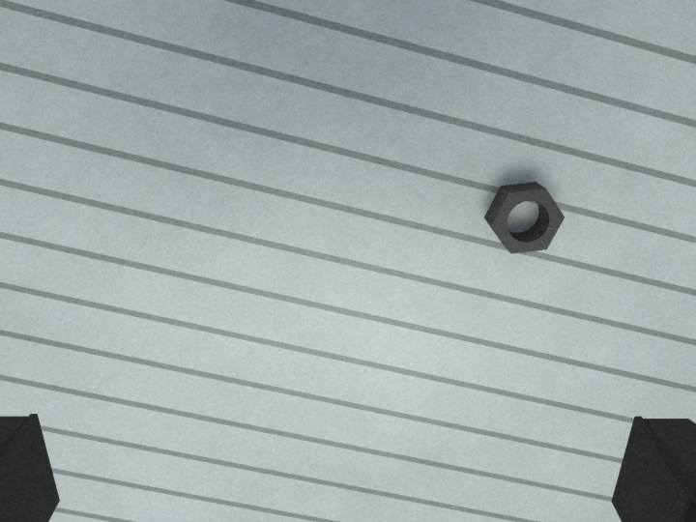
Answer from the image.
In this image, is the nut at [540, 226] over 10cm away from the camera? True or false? True
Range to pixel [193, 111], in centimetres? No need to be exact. 18
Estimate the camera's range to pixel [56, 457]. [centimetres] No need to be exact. 22
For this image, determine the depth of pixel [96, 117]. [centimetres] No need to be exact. 18
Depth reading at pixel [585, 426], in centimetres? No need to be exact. 22
